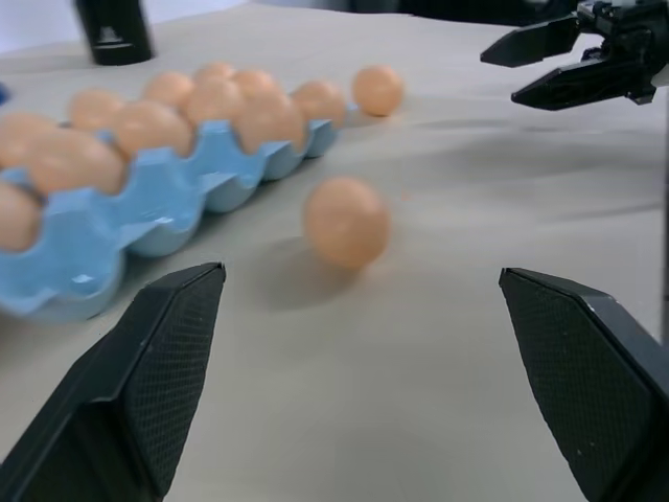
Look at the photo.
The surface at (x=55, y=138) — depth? By my estimate, the surface at (x=55, y=138) is 20.0 cm from the camera.
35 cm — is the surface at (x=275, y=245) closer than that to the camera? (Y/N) Y
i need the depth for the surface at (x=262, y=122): The distance from the camera to the surface at (x=262, y=122) is 26.8 cm.
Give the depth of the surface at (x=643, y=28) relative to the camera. The estimated depth of the surface at (x=643, y=28) from the camera is 26.2 cm.
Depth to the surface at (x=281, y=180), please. Relative to the camera, the surface at (x=281, y=180) sits at a depth of 28.8 cm.
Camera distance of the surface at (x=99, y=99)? The range from the camera to the surface at (x=99, y=99) is 24.0 cm.
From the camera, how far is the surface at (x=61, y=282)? The surface at (x=61, y=282) is at a depth of 17.1 cm.
